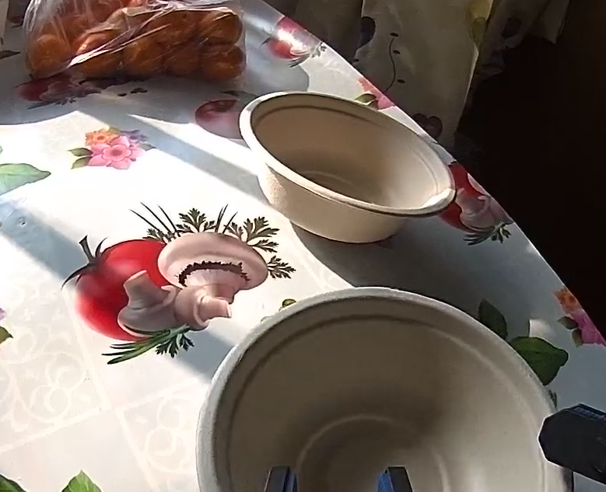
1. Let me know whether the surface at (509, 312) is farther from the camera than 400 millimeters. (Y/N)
N
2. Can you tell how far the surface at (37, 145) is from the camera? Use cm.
Approximately 29.8 centimeters
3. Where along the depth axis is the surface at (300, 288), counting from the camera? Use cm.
Approximately 25.6 centimeters
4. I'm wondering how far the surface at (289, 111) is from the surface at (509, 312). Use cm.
Approximately 19.4 centimeters
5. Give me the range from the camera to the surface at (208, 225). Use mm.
Approximately 273 millimeters
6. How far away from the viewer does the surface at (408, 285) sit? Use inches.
Approximately 11.0 inches
